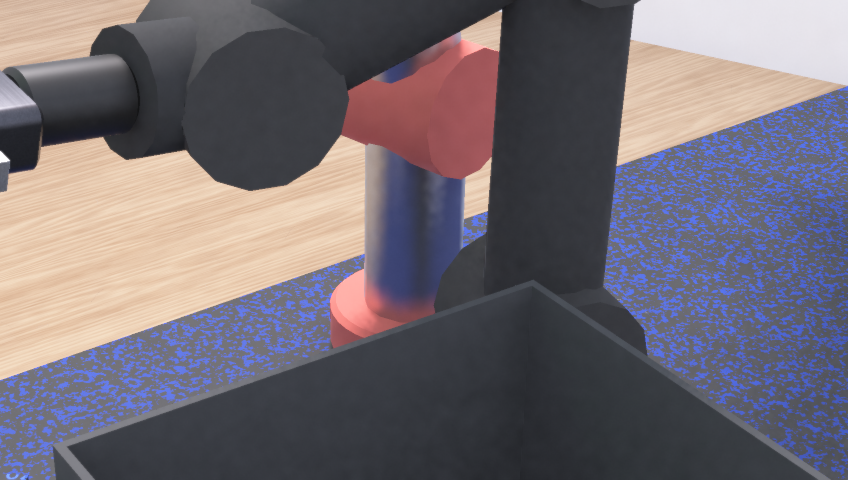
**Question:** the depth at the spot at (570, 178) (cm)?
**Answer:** 87.4 centimetres

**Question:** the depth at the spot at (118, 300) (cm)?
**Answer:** 254.4 centimetres

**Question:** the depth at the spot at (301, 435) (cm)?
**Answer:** 77.8 centimetres

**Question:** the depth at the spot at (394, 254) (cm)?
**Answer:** 112.8 centimetres

